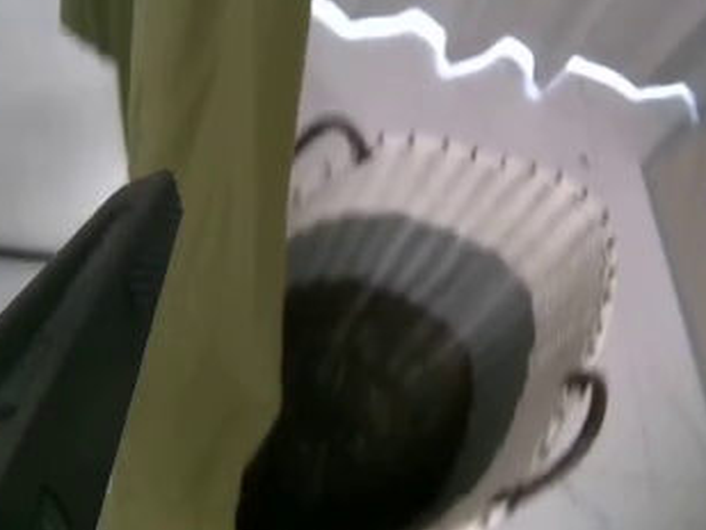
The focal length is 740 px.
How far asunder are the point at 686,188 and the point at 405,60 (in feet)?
1.914

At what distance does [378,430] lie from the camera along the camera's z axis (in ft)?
3.382

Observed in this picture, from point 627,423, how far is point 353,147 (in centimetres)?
73.2

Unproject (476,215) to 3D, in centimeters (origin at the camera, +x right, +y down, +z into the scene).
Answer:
(13.8, -5.5, 82.6)

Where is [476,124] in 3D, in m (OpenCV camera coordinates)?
(0.234, -0.267, 1.386)

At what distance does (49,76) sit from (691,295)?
1.154 metres

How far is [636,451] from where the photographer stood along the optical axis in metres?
1.156

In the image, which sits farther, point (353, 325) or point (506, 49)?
point (506, 49)

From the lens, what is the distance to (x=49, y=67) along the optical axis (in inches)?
47.63

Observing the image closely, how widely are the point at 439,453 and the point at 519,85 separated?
2.594 ft

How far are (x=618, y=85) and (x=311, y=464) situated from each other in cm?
98.7

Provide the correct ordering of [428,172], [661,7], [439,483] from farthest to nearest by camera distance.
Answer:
1. [661,7]
2. [439,483]
3. [428,172]

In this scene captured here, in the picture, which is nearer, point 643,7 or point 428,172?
point 428,172

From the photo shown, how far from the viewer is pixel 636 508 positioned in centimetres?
111.3

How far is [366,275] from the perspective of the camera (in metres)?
0.999

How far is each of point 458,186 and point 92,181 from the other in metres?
0.614

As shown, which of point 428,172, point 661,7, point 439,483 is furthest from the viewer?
point 661,7

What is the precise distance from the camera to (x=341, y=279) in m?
0.994

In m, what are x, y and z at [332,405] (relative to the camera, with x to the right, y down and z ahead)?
(-0.027, 0.191, 1.036)

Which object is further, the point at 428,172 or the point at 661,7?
the point at 661,7

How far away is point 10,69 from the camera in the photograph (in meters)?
1.188

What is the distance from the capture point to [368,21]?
4.493 ft

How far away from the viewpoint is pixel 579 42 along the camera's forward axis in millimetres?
1364
